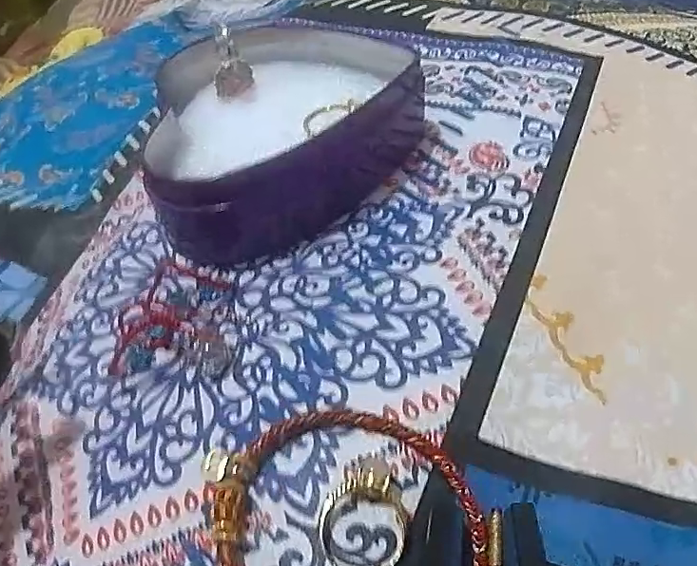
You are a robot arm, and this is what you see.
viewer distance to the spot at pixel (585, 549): 0.101 m
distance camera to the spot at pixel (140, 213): 0.210 m
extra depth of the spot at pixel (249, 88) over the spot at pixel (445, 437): 0.084 m
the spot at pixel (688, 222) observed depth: 0.168 m
